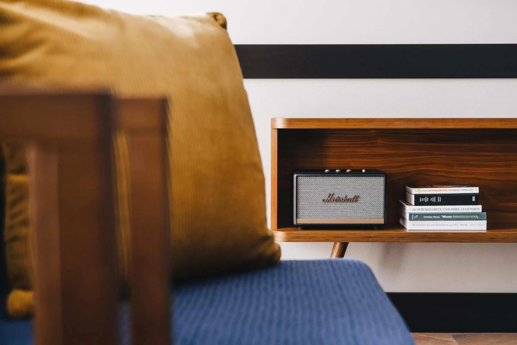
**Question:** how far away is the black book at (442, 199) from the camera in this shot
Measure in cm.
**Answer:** 181 centimeters or so.

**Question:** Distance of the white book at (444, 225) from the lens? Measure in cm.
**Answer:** That's 179 centimeters.

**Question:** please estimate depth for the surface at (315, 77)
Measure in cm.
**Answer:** Close to 201 centimeters.

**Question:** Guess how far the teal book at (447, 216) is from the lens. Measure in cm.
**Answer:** It's roughly 180 centimeters from the lens.

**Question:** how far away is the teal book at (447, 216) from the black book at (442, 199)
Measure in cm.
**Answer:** Roughly 5 centimeters in a straight line.

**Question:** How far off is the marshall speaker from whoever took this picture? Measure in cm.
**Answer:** Its depth is about 179 centimeters.

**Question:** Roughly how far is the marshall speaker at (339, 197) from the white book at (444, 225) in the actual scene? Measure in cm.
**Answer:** Around 31 centimeters.

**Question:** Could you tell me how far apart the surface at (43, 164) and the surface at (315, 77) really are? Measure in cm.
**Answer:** Approximately 128 centimeters.

